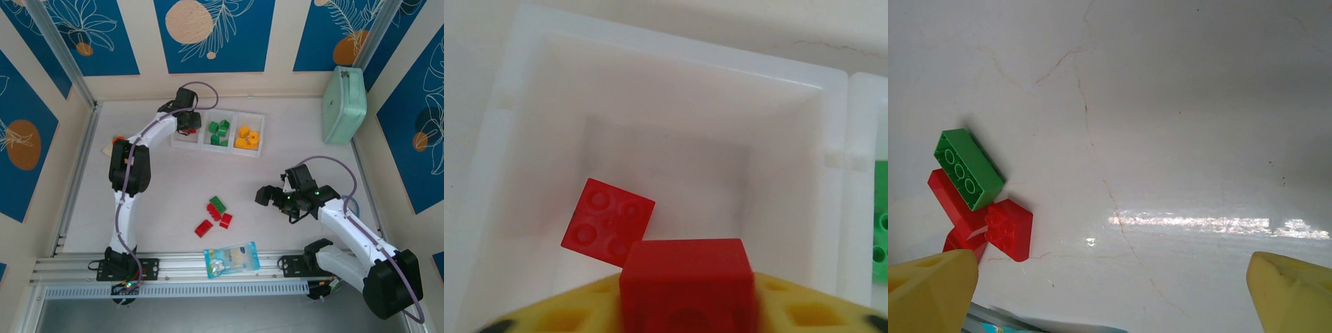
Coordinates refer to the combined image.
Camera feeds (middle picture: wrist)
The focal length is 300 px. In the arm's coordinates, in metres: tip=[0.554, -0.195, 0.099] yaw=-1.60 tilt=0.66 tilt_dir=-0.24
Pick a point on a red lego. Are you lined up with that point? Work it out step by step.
Red lego: at (686, 281)
Going straight down, the gripper lands at: (688, 287)
Error right in the image ≈ -0.004 m
Error up in the image ≈ 0.006 m
Image right, in the arm's axes = (cos(yaw), sin(yaw)) = (cos(-1.60), sin(-1.60)) = (-0.029, -1.000)
Image up, in the arm's axes = (-sin(yaw), cos(yaw)) = (1.000, -0.029)
Move = error right · image right + error up · image up = -0.004 · (-0.029, -1.000) + 0.006 · (1.000, -0.029) = (0.006, 0.004) m
Target = tip + move = (0.554, -0.195) + (0.006, 0.004) = (0.560, -0.191) m
Distance to move = √(0.006² + 0.004²) = 0.007 m
Lined up (within 0.02 m)? 0.007 < 0.02, so yes
